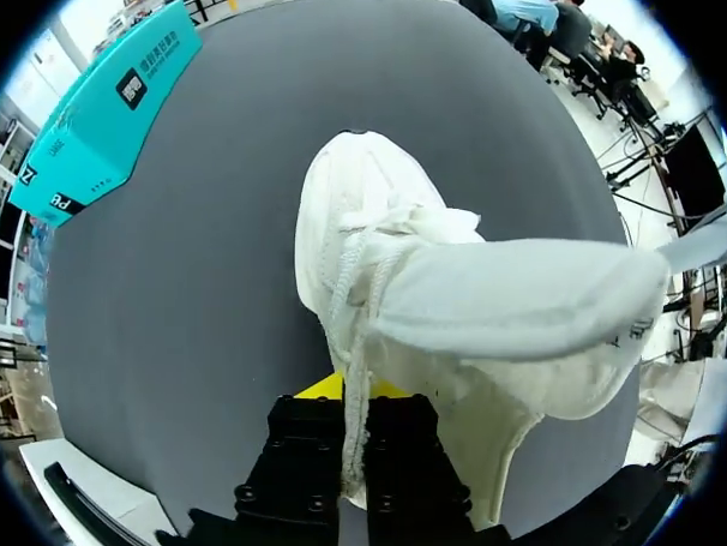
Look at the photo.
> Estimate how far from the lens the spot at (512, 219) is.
20.5 centimeters.
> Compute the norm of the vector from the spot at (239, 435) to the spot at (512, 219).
30.8 centimeters.
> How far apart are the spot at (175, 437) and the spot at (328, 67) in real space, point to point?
45.7 centimeters.
